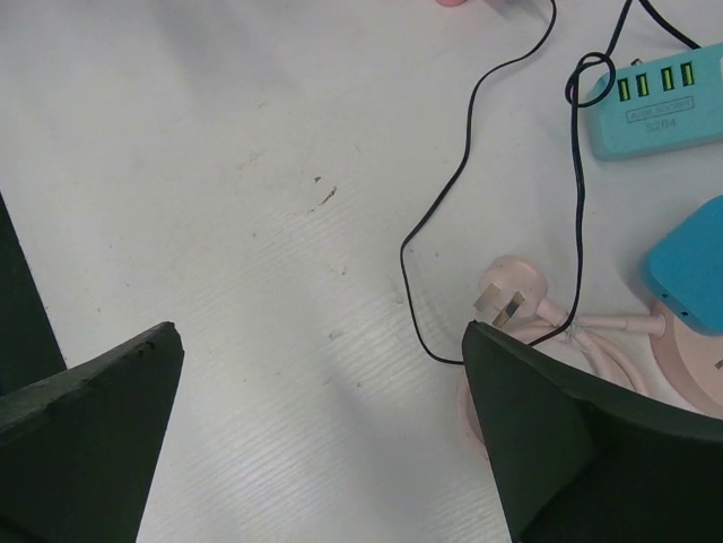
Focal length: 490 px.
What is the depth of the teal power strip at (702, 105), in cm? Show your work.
True span ≈ 5.1 cm
Edge pixels: (690, 51), (710, 141)
Span in pixels = √((710 − 690)² + (141 − 51)²) = 92 px
Distance = focal length × true span / span in pixels = 490 × 5.1 / 92 = 27.2 cm
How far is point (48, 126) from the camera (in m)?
0.414
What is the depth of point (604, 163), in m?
0.313
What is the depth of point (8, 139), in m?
0.420
